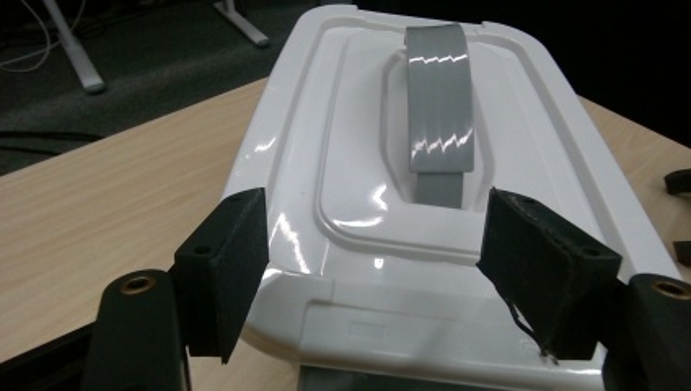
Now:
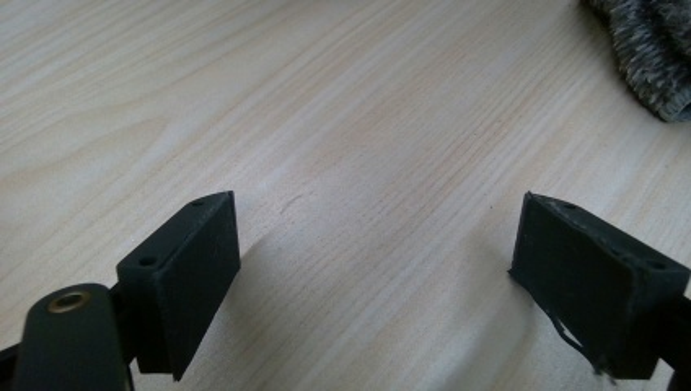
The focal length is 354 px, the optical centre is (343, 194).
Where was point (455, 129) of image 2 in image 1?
out of view
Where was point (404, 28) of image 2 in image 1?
out of view
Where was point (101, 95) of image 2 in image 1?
out of view
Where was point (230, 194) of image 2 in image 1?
on the gripper
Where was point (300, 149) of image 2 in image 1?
out of view
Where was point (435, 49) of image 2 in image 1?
out of view
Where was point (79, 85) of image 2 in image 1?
out of view
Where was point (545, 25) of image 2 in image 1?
out of view
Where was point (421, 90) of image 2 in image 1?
out of view
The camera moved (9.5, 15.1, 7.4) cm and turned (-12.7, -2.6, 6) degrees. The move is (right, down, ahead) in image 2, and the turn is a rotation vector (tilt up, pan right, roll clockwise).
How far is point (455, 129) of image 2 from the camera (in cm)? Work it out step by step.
Match in image 1: out of view, so can't triangulate
Depth ~ 12.7 cm
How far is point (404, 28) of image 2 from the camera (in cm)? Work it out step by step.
Match in image 1: out of view, so can't triangulate
Depth ~ 15.2 cm
